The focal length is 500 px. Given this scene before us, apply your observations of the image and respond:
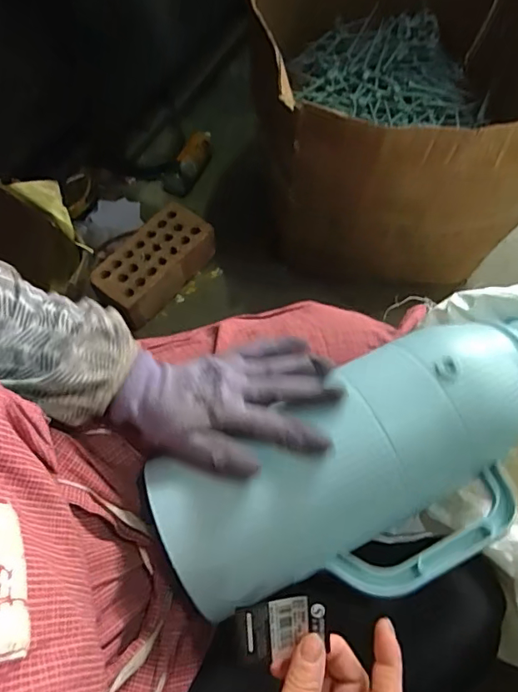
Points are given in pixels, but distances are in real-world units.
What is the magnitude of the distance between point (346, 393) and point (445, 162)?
0.432m

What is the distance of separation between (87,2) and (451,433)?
0.937 m

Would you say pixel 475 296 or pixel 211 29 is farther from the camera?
pixel 211 29

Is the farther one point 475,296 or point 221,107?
point 221,107

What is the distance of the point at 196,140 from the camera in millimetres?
1335

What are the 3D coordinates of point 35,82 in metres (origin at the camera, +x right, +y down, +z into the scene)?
(-0.455, -0.535, 1.025)

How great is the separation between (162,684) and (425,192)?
0.663 m

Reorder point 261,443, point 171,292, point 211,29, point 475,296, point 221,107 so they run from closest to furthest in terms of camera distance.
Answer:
point 261,443
point 475,296
point 171,292
point 211,29
point 221,107

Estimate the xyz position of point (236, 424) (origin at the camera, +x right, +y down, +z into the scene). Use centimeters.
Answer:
(-1.7, 5.7, 36.5)

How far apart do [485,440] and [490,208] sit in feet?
1.653

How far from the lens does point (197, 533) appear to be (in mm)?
364

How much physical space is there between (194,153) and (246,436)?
1.140 meters

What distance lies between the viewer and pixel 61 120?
1.120 m

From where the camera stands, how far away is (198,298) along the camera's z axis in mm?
1028

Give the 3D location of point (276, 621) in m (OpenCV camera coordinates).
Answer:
(0.010, 0.158, 0.289)

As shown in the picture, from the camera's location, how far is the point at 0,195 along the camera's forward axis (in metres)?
0.786

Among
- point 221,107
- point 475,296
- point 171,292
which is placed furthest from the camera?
point 221,107

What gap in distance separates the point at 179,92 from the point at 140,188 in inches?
10.63

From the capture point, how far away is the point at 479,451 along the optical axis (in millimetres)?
386

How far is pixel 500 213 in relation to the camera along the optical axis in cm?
81.5

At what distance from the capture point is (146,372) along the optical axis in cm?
39.1

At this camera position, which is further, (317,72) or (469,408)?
(317,72)

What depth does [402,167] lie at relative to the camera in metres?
0.672
